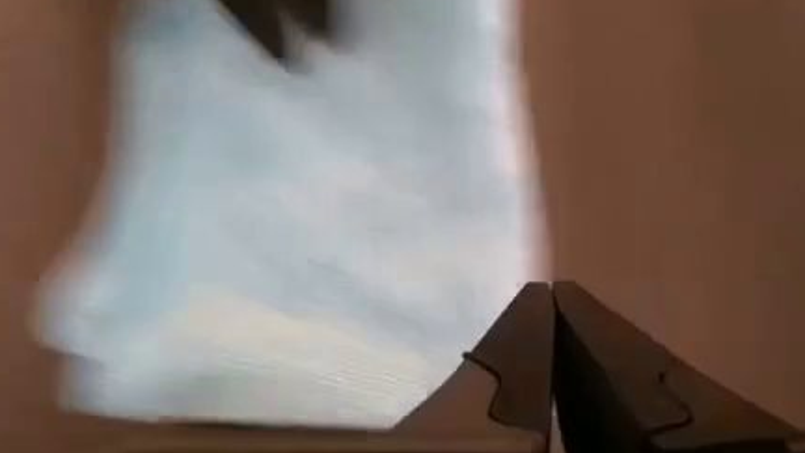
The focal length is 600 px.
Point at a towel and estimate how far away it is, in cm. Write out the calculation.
Location: (319, 219)
Endpoints: (107, 172), (530, 172)
Apparent size = 530 − 107 = 423 px
True size ≈ 16.3 cm
Distance from the camera = focal length × true size / apparent size = 600 × 16.3 / 423 = 23.1 cm
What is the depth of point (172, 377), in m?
0.195
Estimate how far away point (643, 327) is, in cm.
20.6
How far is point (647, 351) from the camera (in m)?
0.075
